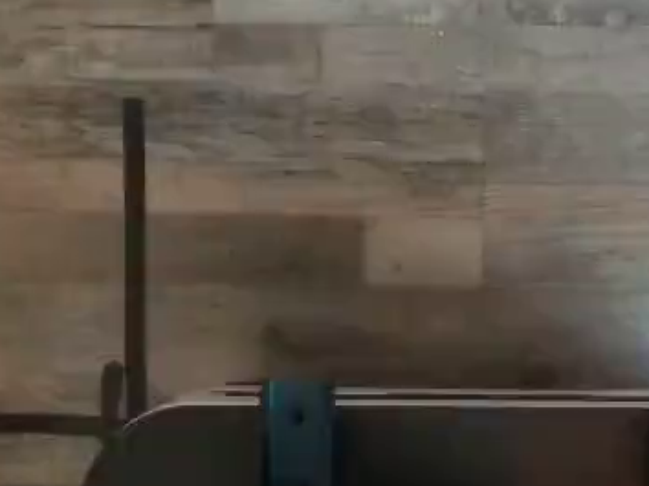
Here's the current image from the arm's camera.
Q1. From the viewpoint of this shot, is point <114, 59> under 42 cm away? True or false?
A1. false

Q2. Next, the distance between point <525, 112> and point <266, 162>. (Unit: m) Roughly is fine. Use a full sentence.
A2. The 3D distance between point <525, 112> and point <266, 162> comes to 0.24 m.

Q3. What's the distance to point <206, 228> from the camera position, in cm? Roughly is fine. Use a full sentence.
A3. The distance between the lens and point <206, 228> is 101 cm.

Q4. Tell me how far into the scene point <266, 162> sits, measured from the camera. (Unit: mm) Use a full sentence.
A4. The z-distance from the camera to point <266, 162> is 1006 mm.

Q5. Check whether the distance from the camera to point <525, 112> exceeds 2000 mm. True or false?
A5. false

